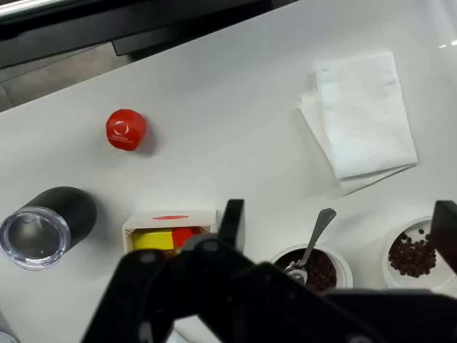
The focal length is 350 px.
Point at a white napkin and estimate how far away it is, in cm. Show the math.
Position in the image: (364, 116)
Endpoints: (340, 59), (371, 183)
Apparent size = sqrt((371 - 340)^2 + (183 - 59)^2) = 128 px
Real size ≈ 20.5 cm
Distance from the camera = focal length * real size / apparent size = 350 * 20.5 / 128 = 56.1 cm
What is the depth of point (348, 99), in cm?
54.1
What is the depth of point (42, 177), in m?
0.540
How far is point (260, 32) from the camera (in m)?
0.517
